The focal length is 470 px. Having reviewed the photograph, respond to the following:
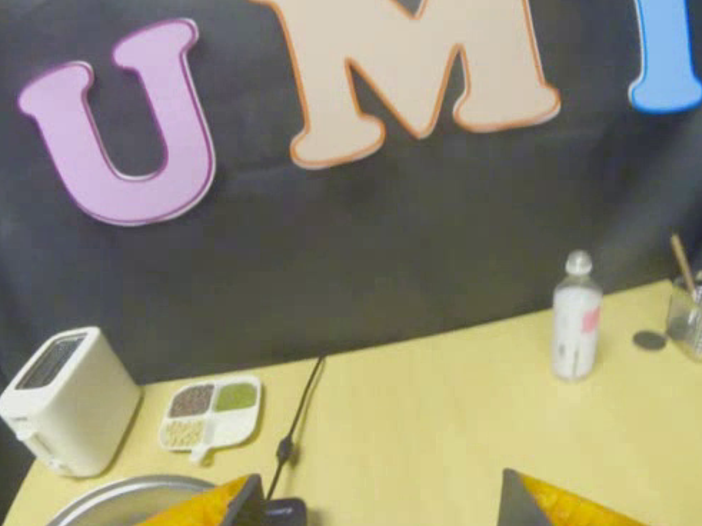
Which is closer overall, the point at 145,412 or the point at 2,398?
the point at 2,398

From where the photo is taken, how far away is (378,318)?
2.298ft

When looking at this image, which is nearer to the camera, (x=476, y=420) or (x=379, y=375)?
(x=476, y=420)

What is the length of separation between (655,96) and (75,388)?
0.970 meters

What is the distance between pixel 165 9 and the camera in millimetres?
477

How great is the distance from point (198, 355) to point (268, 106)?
450 millimetres

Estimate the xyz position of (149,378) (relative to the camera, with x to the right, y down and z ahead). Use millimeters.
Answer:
(-355, 221, 726)

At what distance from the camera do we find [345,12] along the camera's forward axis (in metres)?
0.487

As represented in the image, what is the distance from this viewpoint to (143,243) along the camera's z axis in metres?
0.614

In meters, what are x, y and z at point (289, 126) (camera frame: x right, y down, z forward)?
(-0.079, -0.197, 0.557)

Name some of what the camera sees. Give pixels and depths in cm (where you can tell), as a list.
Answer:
- pot (110,508)
- glass (699,313)
- bottle (575,313): 50.5 cm

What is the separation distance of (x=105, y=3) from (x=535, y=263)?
76.3cm

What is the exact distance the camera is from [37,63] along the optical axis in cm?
46.9

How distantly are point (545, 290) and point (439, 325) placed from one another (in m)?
0.185

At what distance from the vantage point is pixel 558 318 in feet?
1.736

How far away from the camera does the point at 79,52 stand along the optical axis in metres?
0.474

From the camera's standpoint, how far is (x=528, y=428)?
19.58 inches
